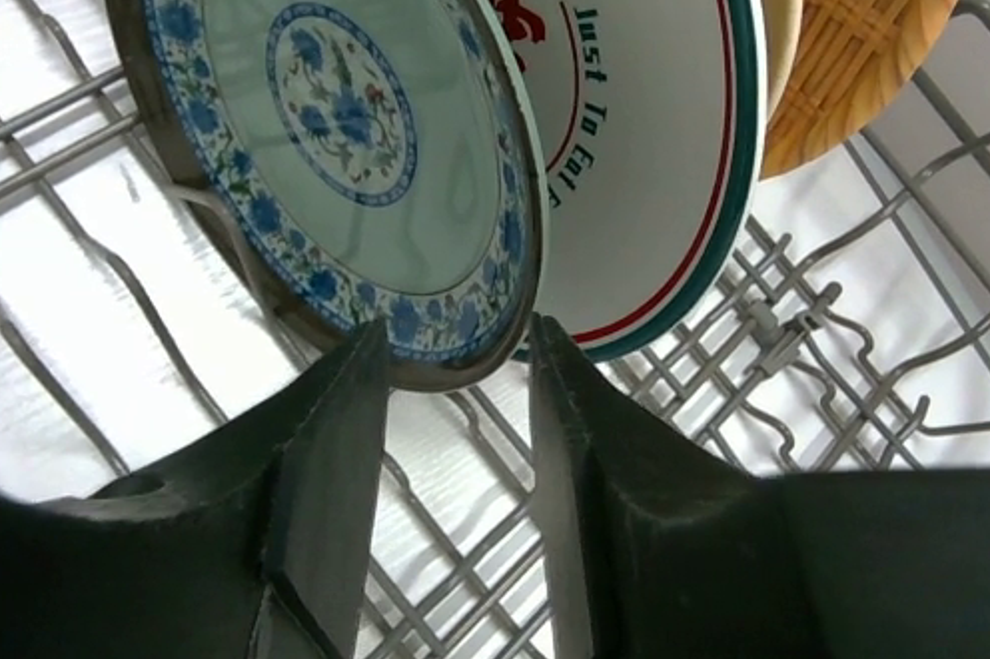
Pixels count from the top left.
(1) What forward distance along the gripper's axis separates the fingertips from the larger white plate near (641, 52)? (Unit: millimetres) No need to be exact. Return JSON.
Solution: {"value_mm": 43}
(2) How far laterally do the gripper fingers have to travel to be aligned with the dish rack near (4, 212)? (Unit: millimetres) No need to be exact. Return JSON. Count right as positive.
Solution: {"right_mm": -133}
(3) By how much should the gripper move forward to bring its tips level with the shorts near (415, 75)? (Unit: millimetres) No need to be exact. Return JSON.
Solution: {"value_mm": null}
